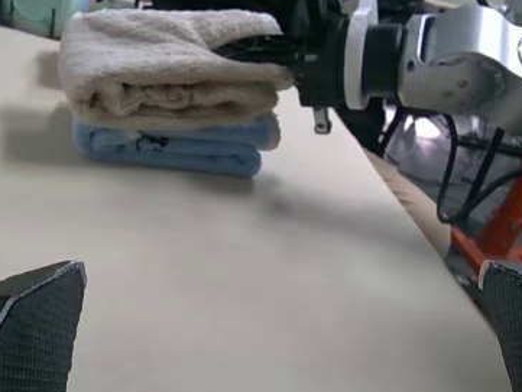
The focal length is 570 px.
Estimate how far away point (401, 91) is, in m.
0.370
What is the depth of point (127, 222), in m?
0.331
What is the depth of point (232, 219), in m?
0.364
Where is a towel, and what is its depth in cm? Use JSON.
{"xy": [139, 70], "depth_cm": 37.4}
